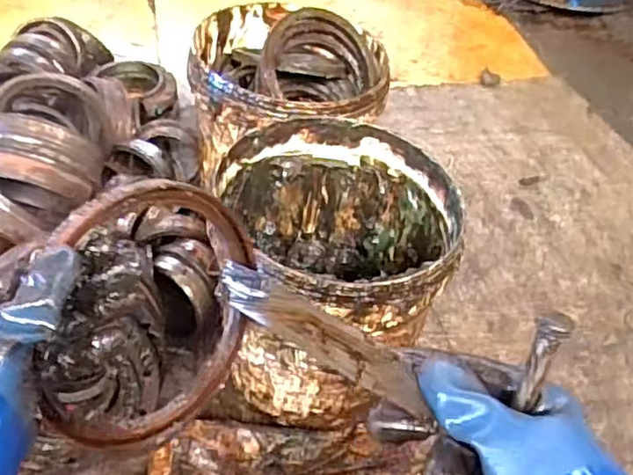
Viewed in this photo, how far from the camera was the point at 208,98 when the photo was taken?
0.876 metres

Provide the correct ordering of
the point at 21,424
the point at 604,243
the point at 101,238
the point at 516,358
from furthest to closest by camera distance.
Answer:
the point at 604,243
the point at 516,358
the point at 101,238
the point at 21,424

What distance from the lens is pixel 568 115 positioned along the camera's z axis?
138.3 centimetres

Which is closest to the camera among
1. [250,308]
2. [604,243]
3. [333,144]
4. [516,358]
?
[250,308]

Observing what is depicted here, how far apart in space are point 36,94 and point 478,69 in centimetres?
95.2

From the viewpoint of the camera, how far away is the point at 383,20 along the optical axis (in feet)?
5.255

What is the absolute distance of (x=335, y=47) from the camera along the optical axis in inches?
35.92

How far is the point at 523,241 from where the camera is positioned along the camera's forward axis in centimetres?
113.7

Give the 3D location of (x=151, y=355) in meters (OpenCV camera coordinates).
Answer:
(-0.203, 0.145, 0.769)

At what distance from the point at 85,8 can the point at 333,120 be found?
0.961 meters

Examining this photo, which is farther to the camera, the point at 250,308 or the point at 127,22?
the point at 127,22

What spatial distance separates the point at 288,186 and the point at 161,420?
1.598ft

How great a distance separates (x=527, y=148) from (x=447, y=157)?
18.4 centimetres

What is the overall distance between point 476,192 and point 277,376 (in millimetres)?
622

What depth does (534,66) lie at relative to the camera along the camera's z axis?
1.488 m

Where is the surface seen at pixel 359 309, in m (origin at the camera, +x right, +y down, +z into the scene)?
(0.044, 0.074, 0.646)

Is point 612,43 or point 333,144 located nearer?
point 333,144

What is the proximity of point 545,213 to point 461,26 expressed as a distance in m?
0.647

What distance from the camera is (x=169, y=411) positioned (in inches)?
18.04

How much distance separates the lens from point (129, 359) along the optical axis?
754mm

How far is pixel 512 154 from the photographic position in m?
1.290

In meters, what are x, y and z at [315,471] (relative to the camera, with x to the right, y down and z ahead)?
(-0.002, 0.309, 0.826)

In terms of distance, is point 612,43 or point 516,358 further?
point 612,43
